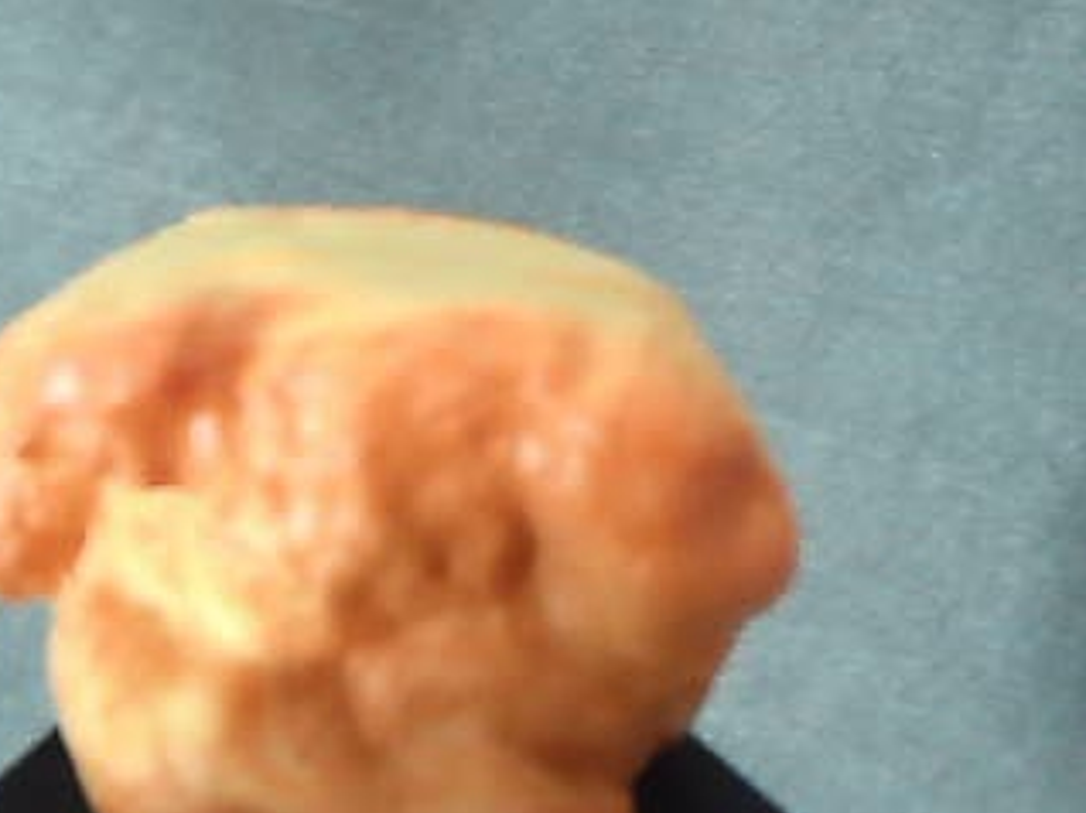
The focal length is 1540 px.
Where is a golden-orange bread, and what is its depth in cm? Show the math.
Position in the image: (404, 517)
Edges: (79, 769), (755, 434)
Apparent size = √((755 − 79)² + (769 − 434)²) = 754 px
True size ≈ 4.3 cm
Depth = focal length × true size ÷ apparent size = 1540 × 4.3 ÷ 754 = 8.8 cm
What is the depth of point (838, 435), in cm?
28.2
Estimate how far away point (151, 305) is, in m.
0.09
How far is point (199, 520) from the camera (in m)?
0.08
